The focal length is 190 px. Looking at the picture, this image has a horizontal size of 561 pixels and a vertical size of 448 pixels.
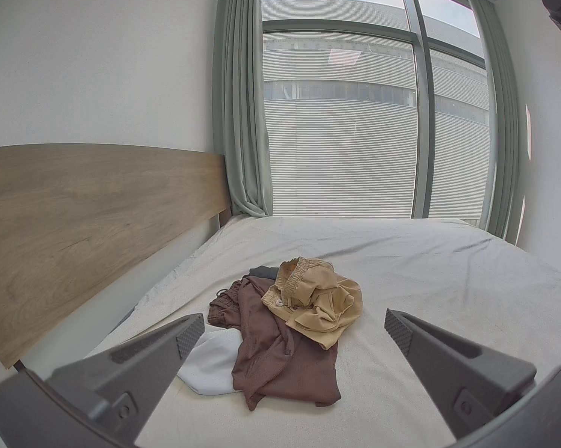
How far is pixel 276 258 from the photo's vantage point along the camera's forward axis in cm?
83.0

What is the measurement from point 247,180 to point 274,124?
0.52m

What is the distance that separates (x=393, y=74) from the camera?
4.052 ft

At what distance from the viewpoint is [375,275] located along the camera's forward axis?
2.201 feet

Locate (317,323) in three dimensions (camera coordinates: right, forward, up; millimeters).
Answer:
(79, 394, -216)

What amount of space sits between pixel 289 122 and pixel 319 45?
0.75m

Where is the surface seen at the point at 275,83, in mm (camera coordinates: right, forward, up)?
(-55, 1354, 1130)

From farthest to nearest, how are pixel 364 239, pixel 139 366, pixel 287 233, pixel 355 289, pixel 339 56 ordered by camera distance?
pixel 339 56, pixel 287 233, pixel 364 239, pixel 355 289, pixel 139 366

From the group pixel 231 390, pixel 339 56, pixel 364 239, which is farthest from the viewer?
pixel 339 56

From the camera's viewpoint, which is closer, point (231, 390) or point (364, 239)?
point (231, 390)

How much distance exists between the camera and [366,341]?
403 mm

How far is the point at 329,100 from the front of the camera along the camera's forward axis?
136.2 cm

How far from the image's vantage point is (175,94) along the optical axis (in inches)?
31.21

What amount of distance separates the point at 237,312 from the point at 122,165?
1.870 feet

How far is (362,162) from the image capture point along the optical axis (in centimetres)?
147.5

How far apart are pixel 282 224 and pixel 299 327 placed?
3.028 feet

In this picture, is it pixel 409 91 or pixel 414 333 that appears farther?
pixel 409 91

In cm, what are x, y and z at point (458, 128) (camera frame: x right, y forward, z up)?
(155.4, 118.8, 83.3)

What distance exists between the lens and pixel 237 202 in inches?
55.18

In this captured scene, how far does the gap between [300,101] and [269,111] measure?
0.27m

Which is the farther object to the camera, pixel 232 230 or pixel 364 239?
pixel 232 230

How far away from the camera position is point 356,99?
1337 mm

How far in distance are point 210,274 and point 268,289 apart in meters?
0.28
